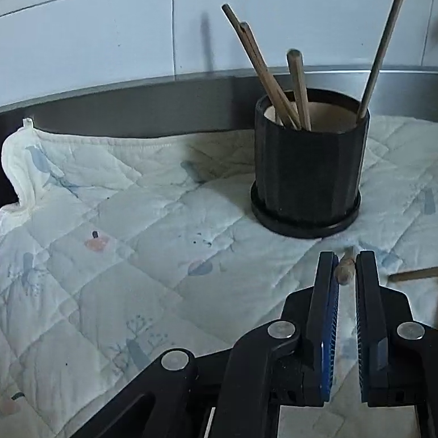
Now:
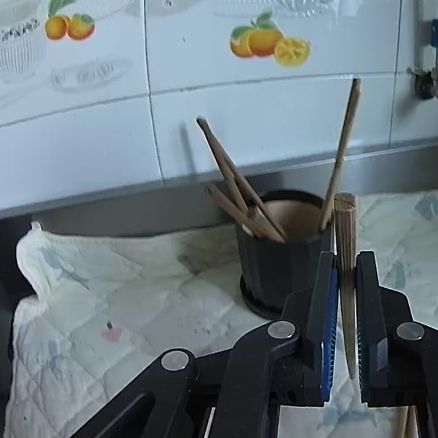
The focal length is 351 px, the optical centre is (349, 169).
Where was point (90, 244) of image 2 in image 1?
[85, 144]
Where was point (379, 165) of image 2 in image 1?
[410, 86]
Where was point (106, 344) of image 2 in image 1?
[88, 255]
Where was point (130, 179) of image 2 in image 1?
[140, 73]
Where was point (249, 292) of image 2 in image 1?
[261, 202]
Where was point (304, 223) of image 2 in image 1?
[331, 128]
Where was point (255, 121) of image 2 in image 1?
[285, 20]
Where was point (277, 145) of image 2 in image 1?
[305, 49]
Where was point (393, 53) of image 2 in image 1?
out of view
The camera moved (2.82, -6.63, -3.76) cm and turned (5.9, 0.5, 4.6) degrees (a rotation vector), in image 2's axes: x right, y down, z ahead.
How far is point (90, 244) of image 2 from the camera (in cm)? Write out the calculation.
Match in image 1: (85, 144)
Lens distortion: too large to triangulate
Depth by eye ≈ 34.1 cm
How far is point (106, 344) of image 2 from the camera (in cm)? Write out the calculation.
Match in image 1: (88, 255)
Lens distortion: too large to triangulate
Depth by eye ≈ 27.8 cm
